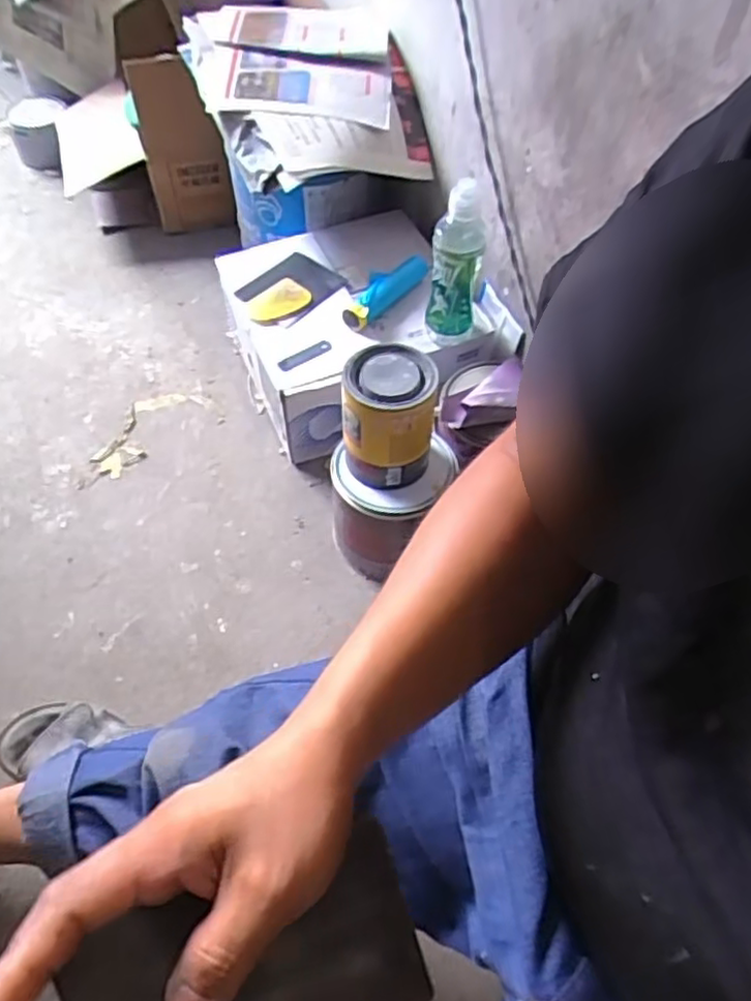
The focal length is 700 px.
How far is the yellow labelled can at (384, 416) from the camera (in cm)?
83.8
